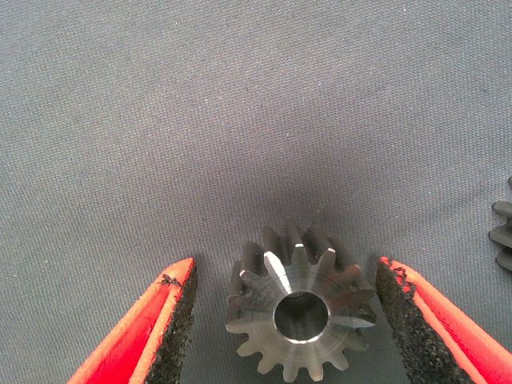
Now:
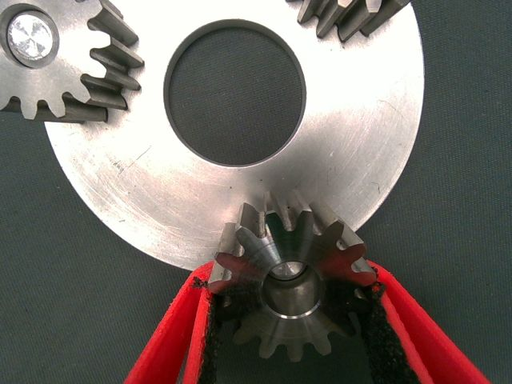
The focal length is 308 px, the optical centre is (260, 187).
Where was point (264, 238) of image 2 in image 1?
moved
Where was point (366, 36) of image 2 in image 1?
out of view
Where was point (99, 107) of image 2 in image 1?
out of view
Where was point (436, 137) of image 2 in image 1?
out of view
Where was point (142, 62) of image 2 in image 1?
out of view
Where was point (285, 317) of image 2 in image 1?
moved
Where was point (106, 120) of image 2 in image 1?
out of view
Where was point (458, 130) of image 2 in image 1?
out of view
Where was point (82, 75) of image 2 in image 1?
out of view
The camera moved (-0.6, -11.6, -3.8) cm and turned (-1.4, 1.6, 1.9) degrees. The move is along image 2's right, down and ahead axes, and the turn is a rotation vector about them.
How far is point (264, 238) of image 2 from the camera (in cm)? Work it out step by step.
Same point in image 1: it moved, so can't triangulate
Estimated depth ≈ 7.4 cm
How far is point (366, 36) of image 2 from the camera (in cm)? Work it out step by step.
Same point in image 1: out of view, so can't triangulate
Estimated depth ≈ 10.9 cm
